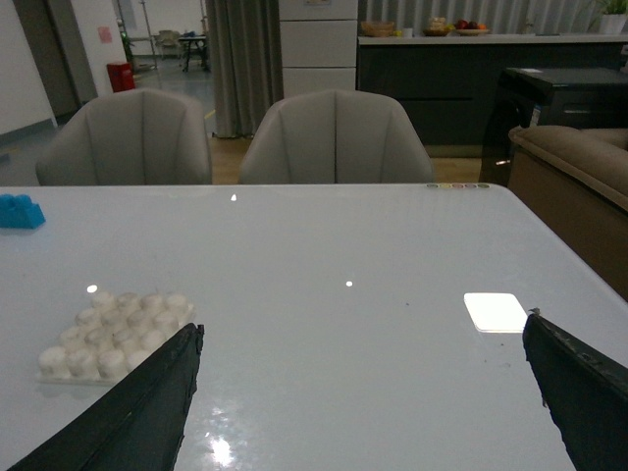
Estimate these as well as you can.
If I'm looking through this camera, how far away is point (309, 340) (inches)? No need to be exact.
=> 18 inches
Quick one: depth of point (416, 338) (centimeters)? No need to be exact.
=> 46 centimeters
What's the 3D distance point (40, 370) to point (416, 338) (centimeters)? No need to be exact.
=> 42 centimeters
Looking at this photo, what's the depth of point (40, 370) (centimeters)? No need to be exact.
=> 42 centimeters
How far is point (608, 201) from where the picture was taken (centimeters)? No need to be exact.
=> 106 centimeters
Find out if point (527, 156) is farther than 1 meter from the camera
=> yes
